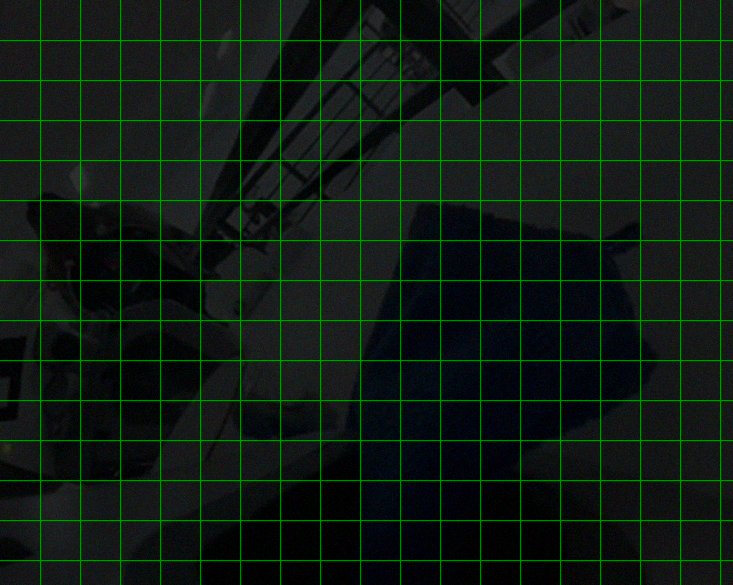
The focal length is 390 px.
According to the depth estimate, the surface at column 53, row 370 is 0.201 m from the camera.
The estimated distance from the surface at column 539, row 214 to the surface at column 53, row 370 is 0.305 m.
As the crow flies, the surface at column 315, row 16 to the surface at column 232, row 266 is 0.474 m.
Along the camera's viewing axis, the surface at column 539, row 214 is 0.224 m out.
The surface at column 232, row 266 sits 0.743 m from the camera.
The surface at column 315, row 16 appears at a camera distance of 0.555 m.
